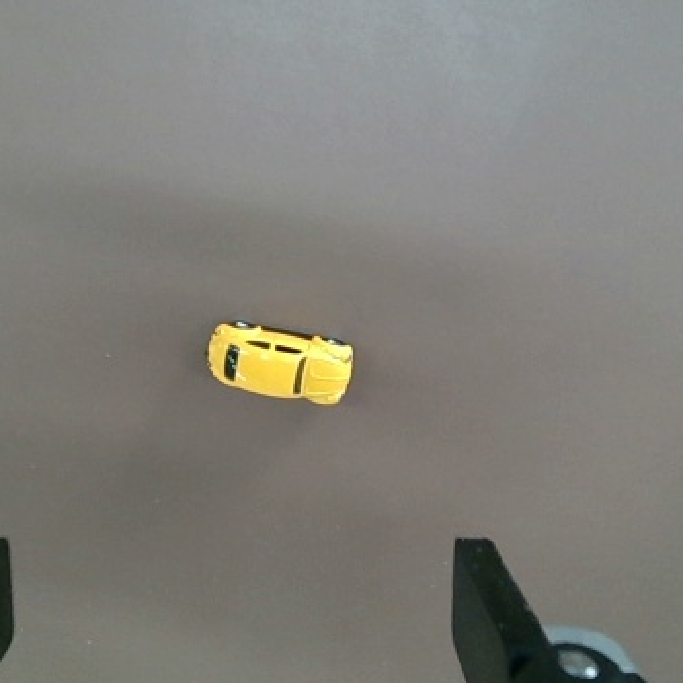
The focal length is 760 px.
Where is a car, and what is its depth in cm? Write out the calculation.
Pixel: (268, 361)
Opposite edges: (207, 349), (351, 376)
Size in the image = √((351 − 207)² + (376 − 349)²) = 147 px
Real size ≈ 10.6 cm
Depth = focal length × real size ÷ size in the image = 760 × 10.6 ÷ 147 = 54.8 cm
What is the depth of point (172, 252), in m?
0.560
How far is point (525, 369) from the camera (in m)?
0.561
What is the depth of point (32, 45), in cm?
53.3
